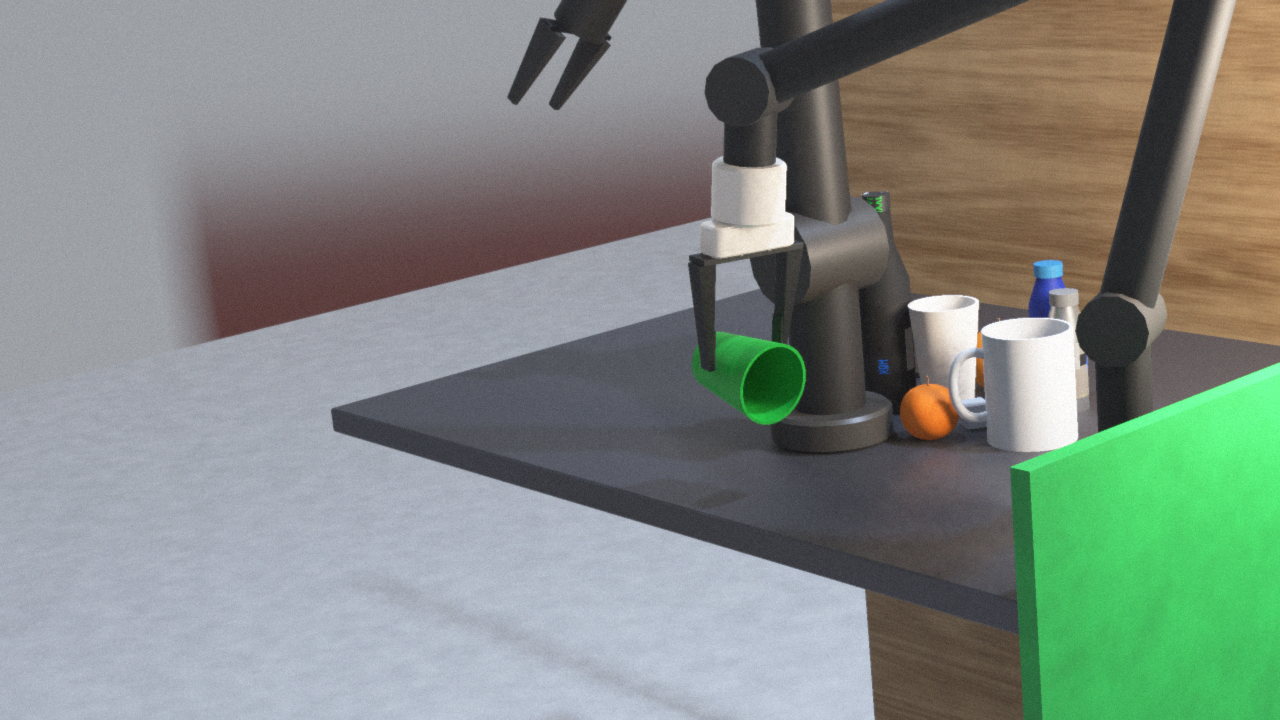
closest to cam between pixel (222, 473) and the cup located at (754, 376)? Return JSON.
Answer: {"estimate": "cup located at (754, 376)"}
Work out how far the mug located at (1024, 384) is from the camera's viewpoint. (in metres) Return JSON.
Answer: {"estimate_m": 2.06}
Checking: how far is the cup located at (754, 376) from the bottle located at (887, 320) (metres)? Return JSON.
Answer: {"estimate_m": 0.26}
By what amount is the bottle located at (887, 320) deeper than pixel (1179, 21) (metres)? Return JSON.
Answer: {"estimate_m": 0.52}
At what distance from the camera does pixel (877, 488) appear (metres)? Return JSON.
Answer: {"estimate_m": 2.01}
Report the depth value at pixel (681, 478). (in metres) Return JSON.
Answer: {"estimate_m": 2.10}
